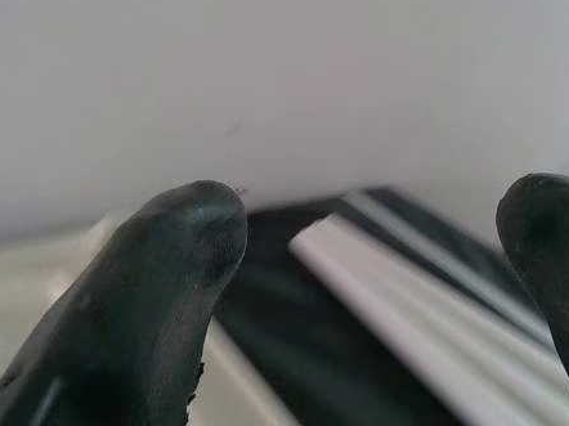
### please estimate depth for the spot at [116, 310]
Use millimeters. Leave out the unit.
65

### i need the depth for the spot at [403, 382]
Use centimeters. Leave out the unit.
44.4

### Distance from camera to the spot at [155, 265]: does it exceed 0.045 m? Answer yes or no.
Yes

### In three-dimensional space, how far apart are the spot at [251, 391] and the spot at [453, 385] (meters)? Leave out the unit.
0.167

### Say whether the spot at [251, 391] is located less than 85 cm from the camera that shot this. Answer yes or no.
Yes

